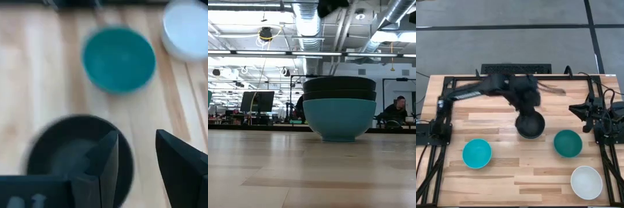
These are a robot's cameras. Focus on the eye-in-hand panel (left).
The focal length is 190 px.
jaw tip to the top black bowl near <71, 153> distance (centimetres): 23.9
